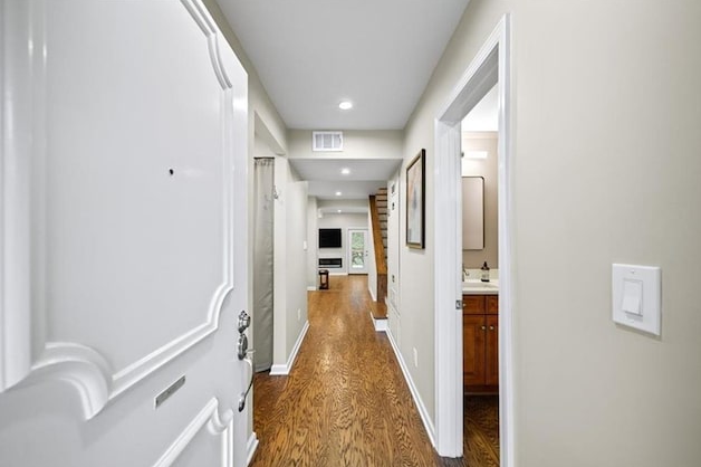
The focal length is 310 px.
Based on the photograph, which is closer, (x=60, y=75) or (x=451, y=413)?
(x=60, y=75)

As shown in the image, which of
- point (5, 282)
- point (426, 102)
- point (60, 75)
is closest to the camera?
point (5, 282)

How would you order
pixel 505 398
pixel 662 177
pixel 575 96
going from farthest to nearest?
pixel 505 398 → pixel 575 96 → pixel 662 177

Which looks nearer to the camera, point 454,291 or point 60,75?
point 60,75

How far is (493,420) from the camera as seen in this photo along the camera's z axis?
7.14 ft

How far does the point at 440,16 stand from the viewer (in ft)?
4.85

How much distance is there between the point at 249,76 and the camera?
185 centimetres

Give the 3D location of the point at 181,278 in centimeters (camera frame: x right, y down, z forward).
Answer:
(-39, 10, 70)

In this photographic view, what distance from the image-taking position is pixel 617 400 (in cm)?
66

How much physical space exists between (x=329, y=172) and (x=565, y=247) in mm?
3017

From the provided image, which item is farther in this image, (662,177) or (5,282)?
(662,177)

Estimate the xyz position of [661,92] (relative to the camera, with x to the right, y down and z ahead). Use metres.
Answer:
(0.58, -0.26, 0.57)

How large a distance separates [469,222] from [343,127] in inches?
60.7

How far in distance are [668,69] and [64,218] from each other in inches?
40.7

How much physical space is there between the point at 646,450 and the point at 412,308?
201cm

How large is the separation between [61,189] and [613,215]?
1.01 meters

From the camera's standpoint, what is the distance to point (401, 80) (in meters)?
2.10

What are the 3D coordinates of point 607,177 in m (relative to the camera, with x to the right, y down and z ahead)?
(0.57, -0.12, 0.68)

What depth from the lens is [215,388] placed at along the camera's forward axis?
869 millimetres

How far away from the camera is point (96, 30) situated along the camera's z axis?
0.49 m

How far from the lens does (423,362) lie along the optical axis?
7.20 ft

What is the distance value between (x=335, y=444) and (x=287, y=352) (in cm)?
118

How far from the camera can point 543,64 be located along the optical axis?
34.7 inches
